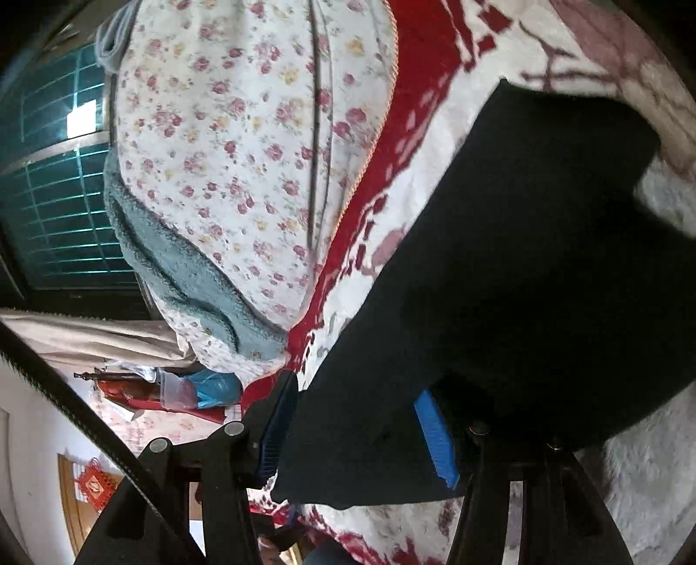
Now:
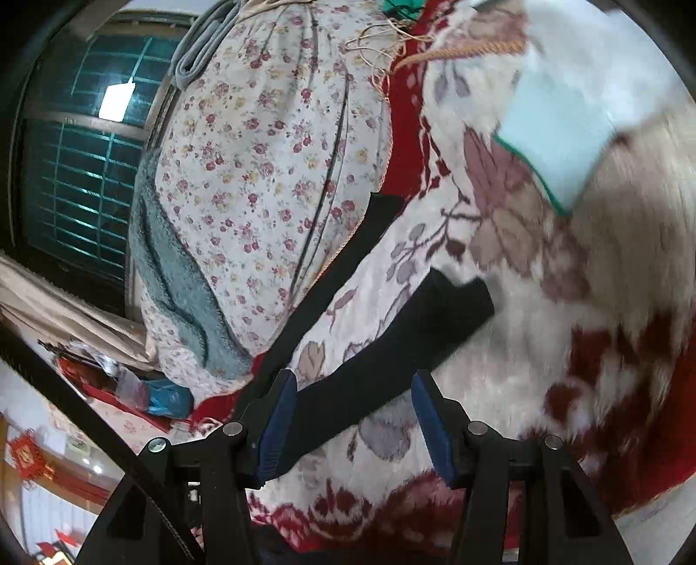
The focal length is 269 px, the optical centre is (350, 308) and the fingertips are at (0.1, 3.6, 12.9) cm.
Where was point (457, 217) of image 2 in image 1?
[570, 76]
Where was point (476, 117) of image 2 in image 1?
out of view
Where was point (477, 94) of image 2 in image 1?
out of view
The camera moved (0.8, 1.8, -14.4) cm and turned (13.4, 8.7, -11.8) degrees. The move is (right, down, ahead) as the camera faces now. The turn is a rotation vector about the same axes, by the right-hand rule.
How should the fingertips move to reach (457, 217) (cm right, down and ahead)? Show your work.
Same point in image 1: (570, 76)
Lens distortion: too large to triangulate
Depth by eye ≈ 24.0 cm
Right of the camera ≈ 10.7 cm
Down from the camera ≈ -9.0 cm
Offset = (right, down, depth) - fingertips = (10.7, -9.0, 24.0) - (0.1, 3.6, 12.9) = (10.6, -12.6, 11.1) cm
Between the fingers? no
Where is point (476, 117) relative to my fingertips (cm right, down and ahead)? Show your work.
Same point in image 1: out of view, so can't triangulate
Depth by eye ≈ 15.3 cm
Right of the camera ≈ 10.0 cm
Down from the camera ≈ -15.0 cm
Offset = (right, down, depth) - fingertips = (10.0, -15.0, 15.3) - (0.1, 3.6, 12.9) = (9.9, -18.6, 2.4) cm
Between the fingers? no
